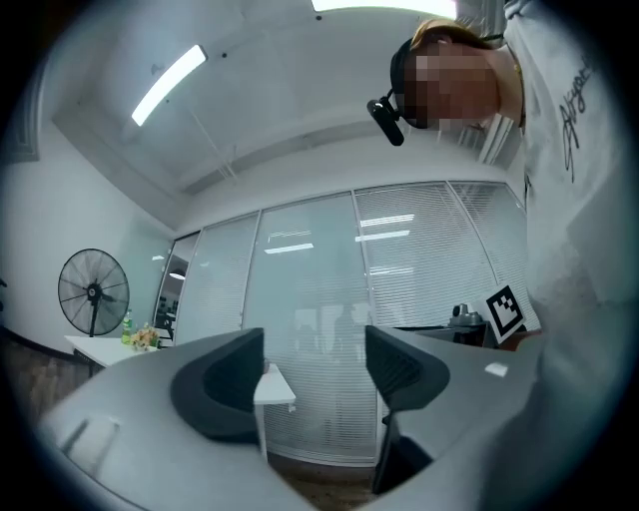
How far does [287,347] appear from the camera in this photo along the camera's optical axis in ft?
3.301

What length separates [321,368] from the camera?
892mm

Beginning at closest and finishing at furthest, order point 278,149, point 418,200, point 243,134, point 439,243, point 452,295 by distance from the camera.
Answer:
point 452,295, point 439,243, point 418,200, point 243,134, point 278,149

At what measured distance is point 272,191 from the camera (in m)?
1.632

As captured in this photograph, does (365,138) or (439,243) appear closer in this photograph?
(439,243)

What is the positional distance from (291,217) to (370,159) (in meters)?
1.124

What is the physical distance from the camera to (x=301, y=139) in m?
1.704

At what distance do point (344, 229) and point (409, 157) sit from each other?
4.039 ft

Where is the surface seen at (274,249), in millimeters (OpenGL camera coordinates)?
(-412, 96, -1346)

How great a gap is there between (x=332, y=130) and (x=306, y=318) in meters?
2.207

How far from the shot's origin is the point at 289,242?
4.365 ft

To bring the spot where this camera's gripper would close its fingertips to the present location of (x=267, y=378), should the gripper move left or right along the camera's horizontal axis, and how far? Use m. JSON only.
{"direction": "left", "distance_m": 0.275}

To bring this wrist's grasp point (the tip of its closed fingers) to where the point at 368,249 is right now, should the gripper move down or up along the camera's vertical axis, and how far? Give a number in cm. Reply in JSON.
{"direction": "up", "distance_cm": 13.4}

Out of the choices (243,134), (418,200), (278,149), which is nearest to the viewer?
(418,200)

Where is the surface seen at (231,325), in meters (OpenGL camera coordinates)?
(-0.783, -0.593, -1.168)

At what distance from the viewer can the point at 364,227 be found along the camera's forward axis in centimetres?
119.4

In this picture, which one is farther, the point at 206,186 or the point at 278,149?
the point at 206,186

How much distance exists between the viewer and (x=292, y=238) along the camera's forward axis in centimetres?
133.9

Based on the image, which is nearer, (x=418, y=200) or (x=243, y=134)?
(x=418, y=200)

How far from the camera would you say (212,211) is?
184.5 centimetres

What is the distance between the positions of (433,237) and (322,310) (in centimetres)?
103.7

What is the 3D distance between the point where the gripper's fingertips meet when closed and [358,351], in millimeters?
985

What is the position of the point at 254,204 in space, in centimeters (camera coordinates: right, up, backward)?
(-76.0, 65.0, -162.5)

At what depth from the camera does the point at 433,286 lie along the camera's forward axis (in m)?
0.893

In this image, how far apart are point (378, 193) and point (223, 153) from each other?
2.137 meters

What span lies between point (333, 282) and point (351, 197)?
81.5 cm

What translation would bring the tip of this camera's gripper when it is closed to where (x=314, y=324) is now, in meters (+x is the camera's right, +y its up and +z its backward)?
(-0.044, -0.416, -0.916)
